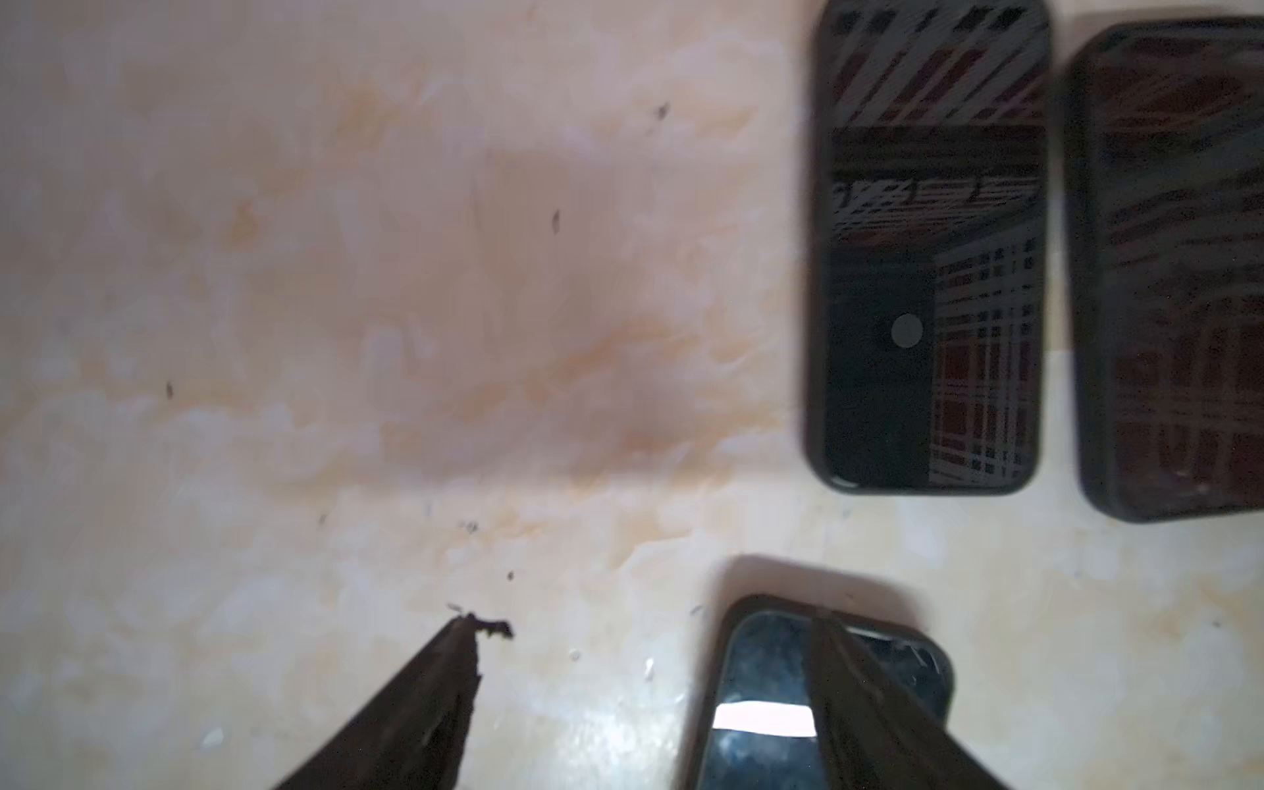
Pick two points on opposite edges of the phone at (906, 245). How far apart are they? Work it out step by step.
Real size ≈ 7.5 cm
Opposite edges: (811, 243), (1044, 248)
Size in the image = sqrt((1044 - 811)^2 + (248 - 243)^2) = 233 px
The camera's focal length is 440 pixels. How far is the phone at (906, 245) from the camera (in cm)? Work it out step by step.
Distance = focal length * real size / size in the image = 440 * 7.5 / 233 = 14.2 cm
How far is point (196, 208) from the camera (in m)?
0.14
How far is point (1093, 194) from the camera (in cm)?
14.2
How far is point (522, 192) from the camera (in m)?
0.14
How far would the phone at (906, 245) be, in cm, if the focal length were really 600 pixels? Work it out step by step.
Distance = focal length * real size / size in the image = 600 * 7.5 / 233 = 19.3 cm
